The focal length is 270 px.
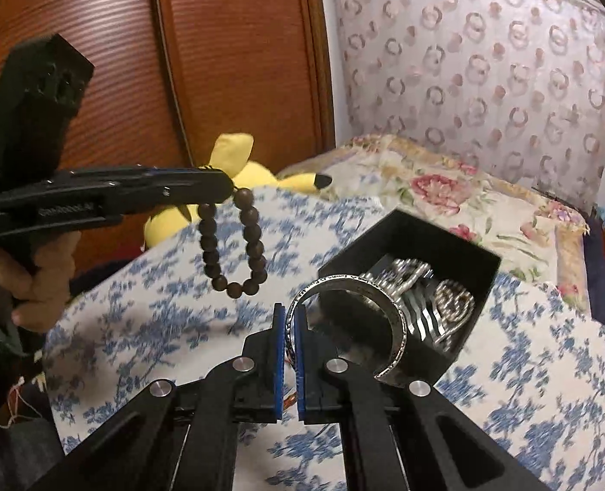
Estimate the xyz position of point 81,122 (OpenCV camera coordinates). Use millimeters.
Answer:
(-626, -357, 494)

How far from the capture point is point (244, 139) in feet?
2.11

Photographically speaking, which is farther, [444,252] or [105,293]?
[105,293]

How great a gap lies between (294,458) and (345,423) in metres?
0.13

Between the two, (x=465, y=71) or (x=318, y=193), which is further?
(x=465, y=71)

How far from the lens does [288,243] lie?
33.5cm

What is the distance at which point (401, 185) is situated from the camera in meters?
0.99

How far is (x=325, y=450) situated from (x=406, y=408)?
0.432 ft

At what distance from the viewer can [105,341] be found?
0.23 m

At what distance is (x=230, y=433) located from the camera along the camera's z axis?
0.178ft

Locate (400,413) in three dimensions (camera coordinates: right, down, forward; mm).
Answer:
(30, 50, 64)

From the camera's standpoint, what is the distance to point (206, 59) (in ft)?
2.26

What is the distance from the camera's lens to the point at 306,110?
3.817 ft

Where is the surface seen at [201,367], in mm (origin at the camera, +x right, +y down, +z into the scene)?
(-90, 110, 209)

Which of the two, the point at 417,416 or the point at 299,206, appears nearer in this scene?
the point at 417,416

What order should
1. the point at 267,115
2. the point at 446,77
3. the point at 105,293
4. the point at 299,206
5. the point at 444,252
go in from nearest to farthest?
the point at 444,252 < the point at 105,293 < the point at 299,206 < the point at 267,115 < the point at 446,77

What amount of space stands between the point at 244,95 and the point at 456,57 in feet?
5.01

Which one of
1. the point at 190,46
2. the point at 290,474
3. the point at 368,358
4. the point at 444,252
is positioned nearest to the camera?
the point at 290,474

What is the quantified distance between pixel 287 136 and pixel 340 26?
1.43 metres

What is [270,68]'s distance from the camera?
907mm

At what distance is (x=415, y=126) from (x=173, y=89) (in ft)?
5.78

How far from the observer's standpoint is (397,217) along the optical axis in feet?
0.89

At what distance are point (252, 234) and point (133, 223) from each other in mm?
776
